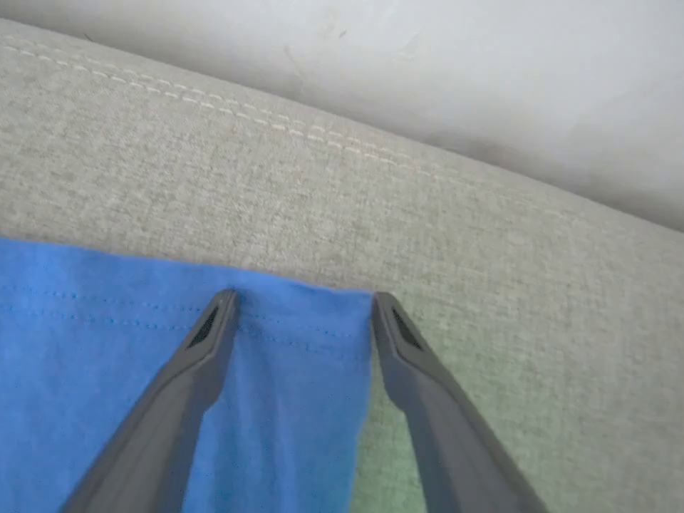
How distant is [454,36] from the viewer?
0.165m

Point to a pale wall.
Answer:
[420,85]

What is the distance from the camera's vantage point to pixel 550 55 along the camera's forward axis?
167 mm

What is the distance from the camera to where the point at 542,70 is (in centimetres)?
17.2

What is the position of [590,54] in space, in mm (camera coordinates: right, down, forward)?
(106, -86, 162)

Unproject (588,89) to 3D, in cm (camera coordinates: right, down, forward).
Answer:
(11.4, -7.8, 17.6)

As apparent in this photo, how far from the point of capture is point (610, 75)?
0.169m

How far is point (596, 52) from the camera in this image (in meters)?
0.161

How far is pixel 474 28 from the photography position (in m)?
0.162

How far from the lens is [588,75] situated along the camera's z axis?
17.1cm

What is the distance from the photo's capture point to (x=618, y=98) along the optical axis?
177 millimetres
